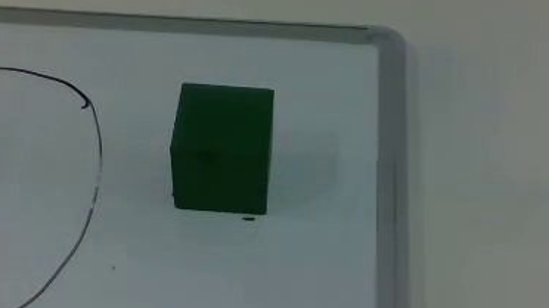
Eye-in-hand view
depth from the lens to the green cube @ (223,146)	17.8 in
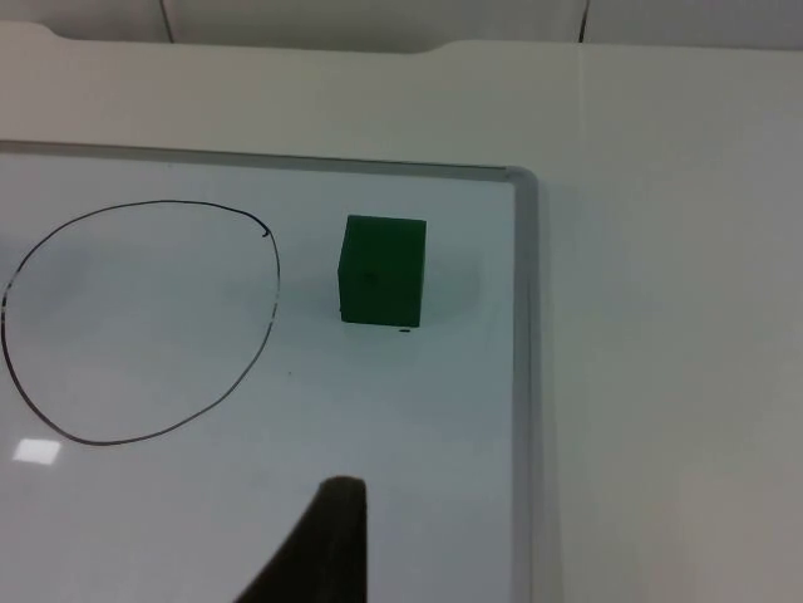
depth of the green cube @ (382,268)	17.8 in
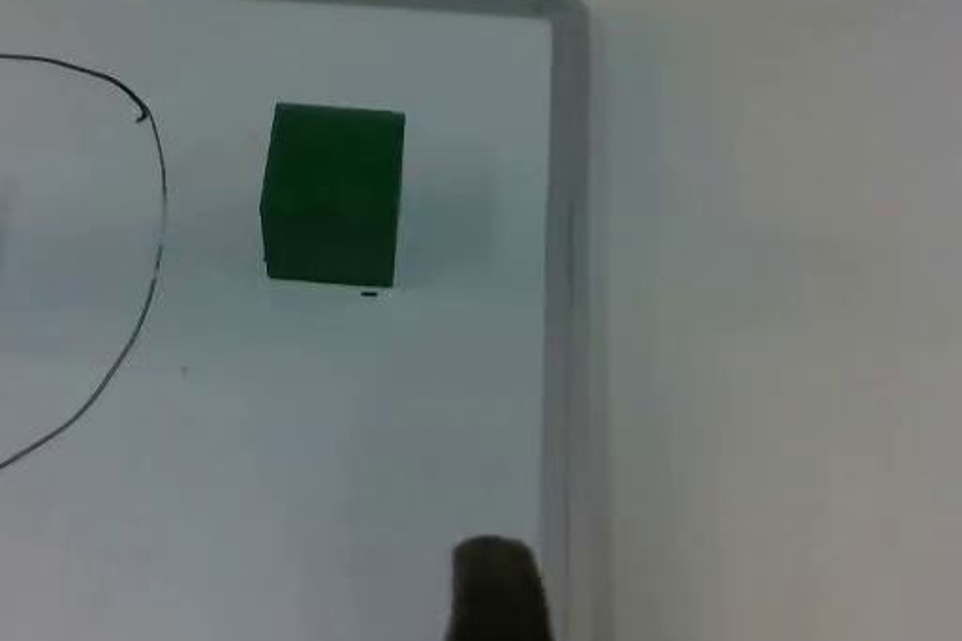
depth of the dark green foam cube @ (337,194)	16.3 in
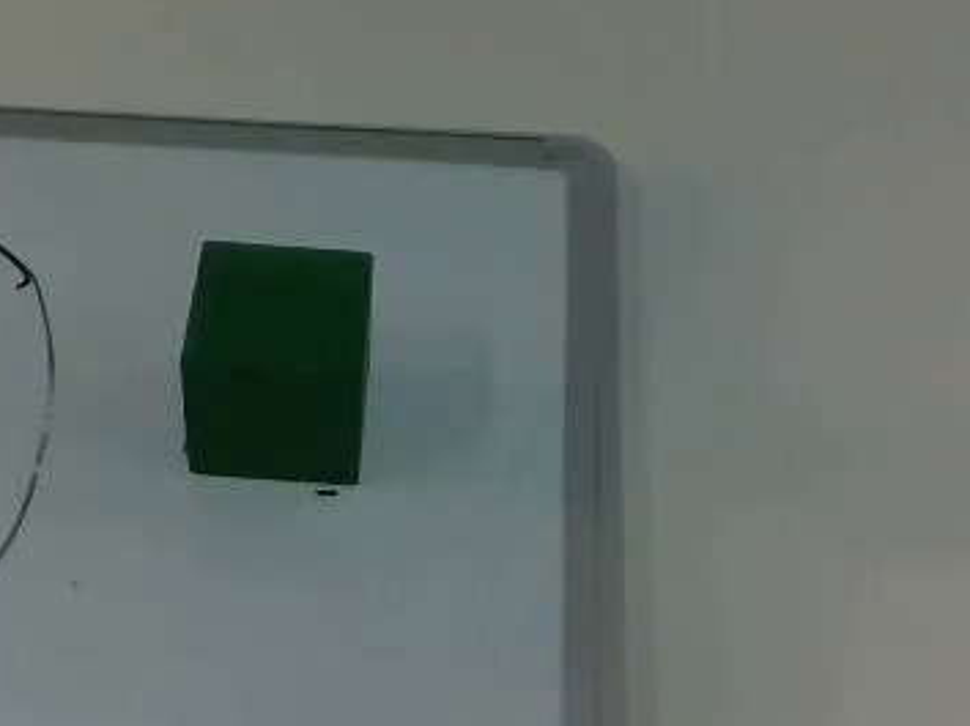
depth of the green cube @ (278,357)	17.9 in
